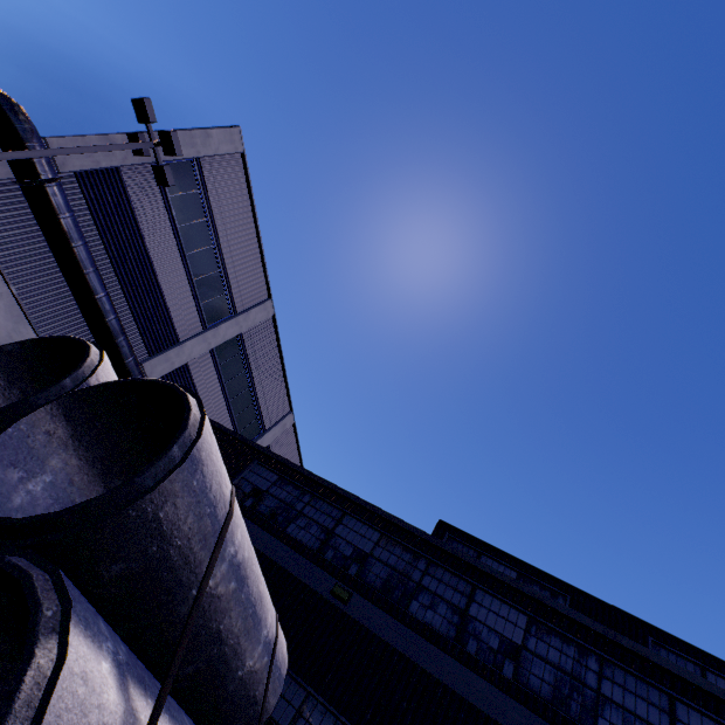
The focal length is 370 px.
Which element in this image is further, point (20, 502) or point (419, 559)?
point (419, 559)

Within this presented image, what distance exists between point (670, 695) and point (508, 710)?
128 inches

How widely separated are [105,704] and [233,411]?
19.0 m

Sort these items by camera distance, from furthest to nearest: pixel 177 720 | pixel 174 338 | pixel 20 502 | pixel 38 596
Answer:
pixel 174 338, pixel 20 502, pixel 177 720, pixel 38 596

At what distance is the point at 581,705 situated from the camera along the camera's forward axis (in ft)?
24.1

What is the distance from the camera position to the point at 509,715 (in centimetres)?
715

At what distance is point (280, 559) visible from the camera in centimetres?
986

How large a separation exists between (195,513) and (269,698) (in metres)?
4.45

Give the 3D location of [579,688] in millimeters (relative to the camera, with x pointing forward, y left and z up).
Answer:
(7553, -4328, -6496)

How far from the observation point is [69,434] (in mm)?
4195

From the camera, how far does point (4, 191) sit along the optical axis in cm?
1067

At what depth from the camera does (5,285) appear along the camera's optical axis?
11.3 metres

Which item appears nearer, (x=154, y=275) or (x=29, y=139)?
(x=29, y=139)

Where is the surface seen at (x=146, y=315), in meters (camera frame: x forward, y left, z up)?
(15.12, 8.75, 1.92)

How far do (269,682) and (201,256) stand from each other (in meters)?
15.7

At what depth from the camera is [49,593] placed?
2383mm

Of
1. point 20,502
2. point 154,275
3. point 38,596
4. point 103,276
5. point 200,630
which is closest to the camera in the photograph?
point 38,596

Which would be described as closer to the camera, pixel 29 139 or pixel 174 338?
pixel 29 139

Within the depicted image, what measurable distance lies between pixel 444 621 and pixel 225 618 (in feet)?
20.5

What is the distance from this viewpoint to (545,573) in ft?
40.0

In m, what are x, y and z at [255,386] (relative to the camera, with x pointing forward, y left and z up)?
(21.51, 6.15, -1.38)

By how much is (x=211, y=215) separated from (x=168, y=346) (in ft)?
19.8

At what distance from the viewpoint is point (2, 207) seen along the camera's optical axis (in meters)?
10.7
